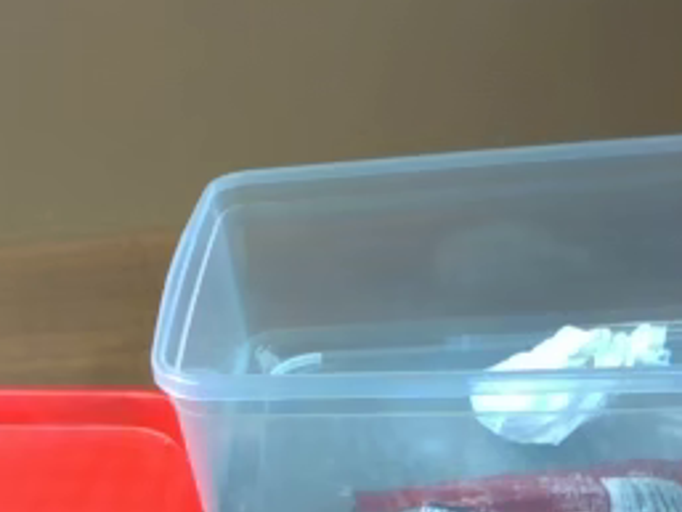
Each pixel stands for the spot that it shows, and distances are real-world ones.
- Any idea how far pixel (75,210) is from pixel (500,54)?
- ~31.4 cm
- Any idea how far pixel (473,359) is from pixel (38,441)?
- ~22.1 cm
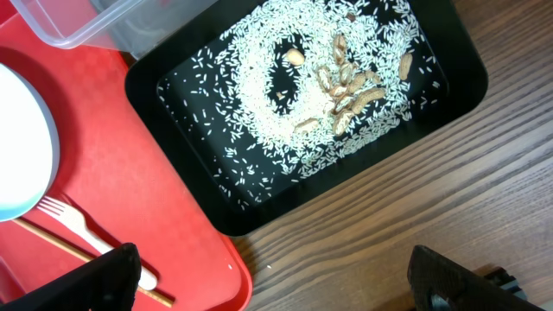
- Any idea how far pixel (480,211) is from pixel (471,243)?
- ~3.6 cm
- Any idea how far pixel (444,231) is from pixel (526,55)?
- ~18.2 cm
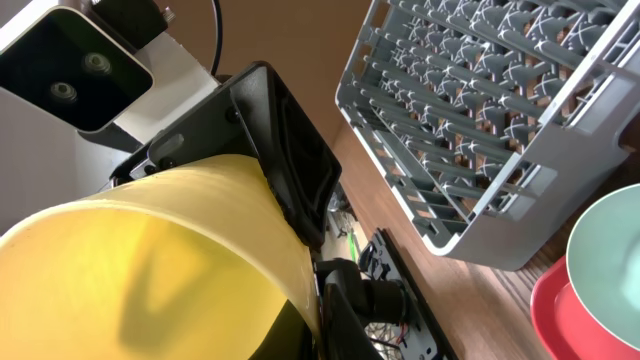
- Any idea how far pixel (475,221) is from pixel (554,244)?
- ~10.2 cm
- Any idea how far pixel (344,218) is from pixel (29,314)?
- ~72.7 cm
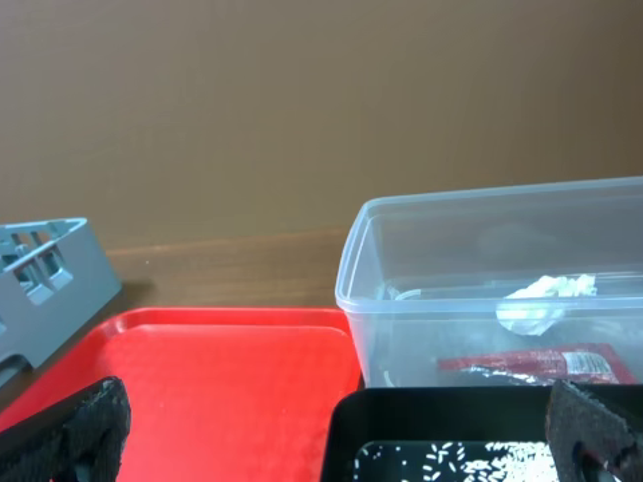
- Any idea how far pixel (173,309) is from pixel (146,305)?
- ~7.4 cm
- Any idea how far pixel (213,147) is from pixel (66,115)?
- ~21.9 cm
